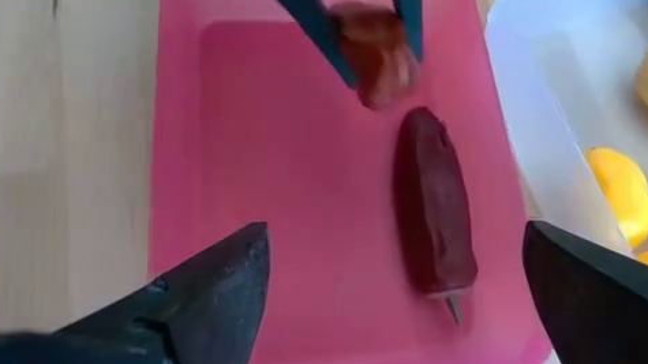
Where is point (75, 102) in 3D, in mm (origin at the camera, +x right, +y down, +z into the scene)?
(-157, -51, 290)

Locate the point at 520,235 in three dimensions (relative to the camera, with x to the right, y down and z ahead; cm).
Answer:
(10.4, 2.8, 22.8)

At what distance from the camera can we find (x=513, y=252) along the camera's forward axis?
0.765ft

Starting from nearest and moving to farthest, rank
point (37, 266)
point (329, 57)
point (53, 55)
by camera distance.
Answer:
1. point (329, 57)
2. point (37, 266)
3. point (53, 55)

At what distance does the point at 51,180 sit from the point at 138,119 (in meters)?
0.06

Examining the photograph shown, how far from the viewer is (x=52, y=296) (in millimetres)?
254

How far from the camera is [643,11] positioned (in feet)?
1.14

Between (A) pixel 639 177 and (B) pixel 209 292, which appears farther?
(A) pixel 639 177

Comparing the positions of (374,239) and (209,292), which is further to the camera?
(374,239)

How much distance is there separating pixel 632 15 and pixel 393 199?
266mm

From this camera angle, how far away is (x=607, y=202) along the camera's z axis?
0.770ft

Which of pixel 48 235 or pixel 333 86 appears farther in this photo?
pixel 333 86

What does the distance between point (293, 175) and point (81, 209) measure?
126 millimetres

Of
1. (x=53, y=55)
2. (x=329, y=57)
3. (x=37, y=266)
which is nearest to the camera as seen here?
(x=329, y=57)

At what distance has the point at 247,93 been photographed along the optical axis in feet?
0.99

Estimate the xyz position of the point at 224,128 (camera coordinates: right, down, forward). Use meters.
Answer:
(-0.064, -0.035, 0.293)

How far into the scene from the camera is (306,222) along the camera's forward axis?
278mm

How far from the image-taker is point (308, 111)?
302 millimetres

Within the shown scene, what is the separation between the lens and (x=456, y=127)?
288mm

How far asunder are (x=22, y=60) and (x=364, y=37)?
0.24 m

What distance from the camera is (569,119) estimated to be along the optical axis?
31.7 centimetres

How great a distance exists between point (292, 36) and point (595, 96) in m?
0.23

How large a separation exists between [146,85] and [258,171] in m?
0.10
